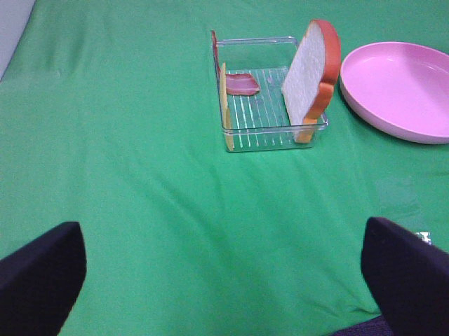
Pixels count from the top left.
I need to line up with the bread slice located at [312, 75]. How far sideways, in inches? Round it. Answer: 4 inches right or so.
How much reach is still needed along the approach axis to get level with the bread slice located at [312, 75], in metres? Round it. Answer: Something like 0.32 metres.
